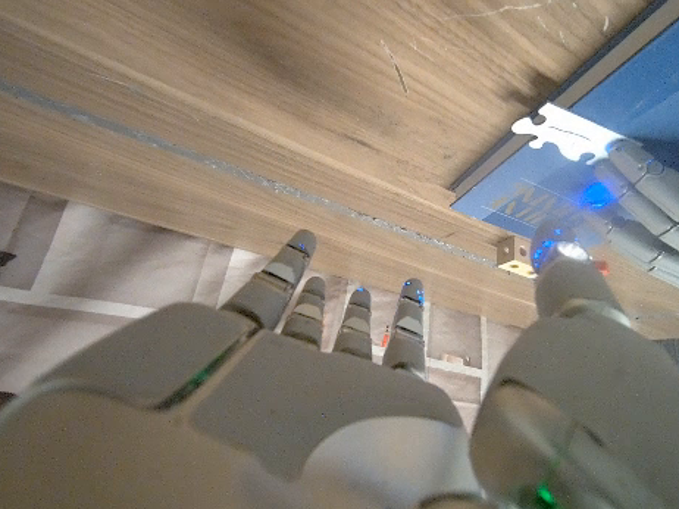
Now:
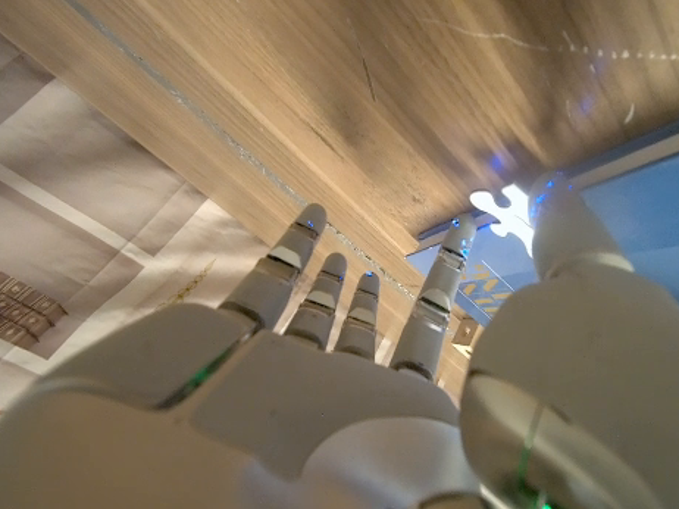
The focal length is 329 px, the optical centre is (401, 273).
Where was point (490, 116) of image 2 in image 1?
[504, 66]
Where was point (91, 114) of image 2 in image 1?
[109, 219]
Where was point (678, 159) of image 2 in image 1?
[650, 40]
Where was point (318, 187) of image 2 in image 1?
[354, 186]
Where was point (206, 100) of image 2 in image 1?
[241, 155]
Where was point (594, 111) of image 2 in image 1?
[581, 31]
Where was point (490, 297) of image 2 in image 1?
[528, 206]
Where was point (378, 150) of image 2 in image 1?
[410, 130]
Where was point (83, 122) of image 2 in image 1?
[106, 230]
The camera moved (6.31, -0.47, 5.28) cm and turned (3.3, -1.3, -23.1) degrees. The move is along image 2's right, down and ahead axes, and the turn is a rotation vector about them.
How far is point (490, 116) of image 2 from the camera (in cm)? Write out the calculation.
Same point in image 1: (504, 66)
Lens distortion: small, but non-square pixels can throw off triangulation
Depth by eye ≈ 14.5 cm
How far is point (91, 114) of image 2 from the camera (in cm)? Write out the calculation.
Same point in image 1: (109, 219)
Lens distortion: small, but non-square pixels can throw off triangulation
Depth by eye ≈ 45.5 cm
